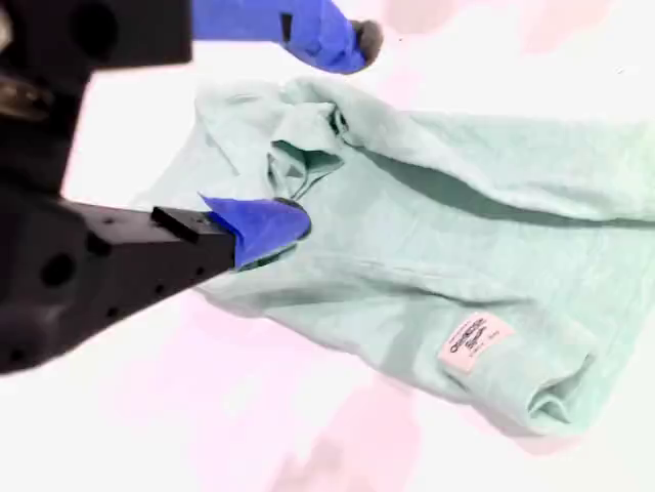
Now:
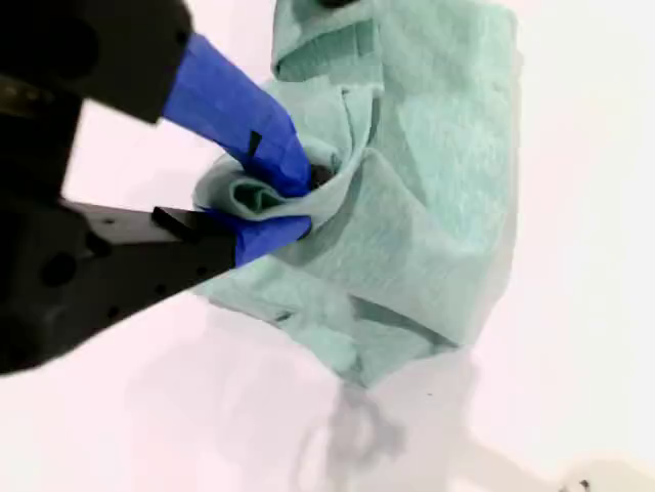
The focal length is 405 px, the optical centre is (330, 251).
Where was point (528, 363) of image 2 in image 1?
[538, 466]
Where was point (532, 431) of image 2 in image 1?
out of view
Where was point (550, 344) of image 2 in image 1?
[566, 455]
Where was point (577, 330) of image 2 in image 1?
[601, 450]
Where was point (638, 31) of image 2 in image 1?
out of view
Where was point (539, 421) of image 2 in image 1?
out of view
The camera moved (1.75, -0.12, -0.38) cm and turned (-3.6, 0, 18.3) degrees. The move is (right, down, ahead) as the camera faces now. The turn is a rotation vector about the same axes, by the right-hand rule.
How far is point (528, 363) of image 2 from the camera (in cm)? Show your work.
In image 1: (538, 466)
Lens distortion: small
Without the rotation = (538, 466) rotated by (3.6, 0, -18.3) degrees = (584, 362)
Shift in x = 584 - 528 = 56 px
Pixels from centre = 584 - 330 = 254 px
Depth = (focal length × move right - pixels from centre × move ahead) / shift = (405 × 1.75 - 254 × (-0.38)) / 56 = (708.75 - (-96.52)) / 56 = 805.27 / 56 = 14.4 cm
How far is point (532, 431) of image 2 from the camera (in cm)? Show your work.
In image 1: out of view, so can't triangulate
Depth by eye ≈ 14.0 cm
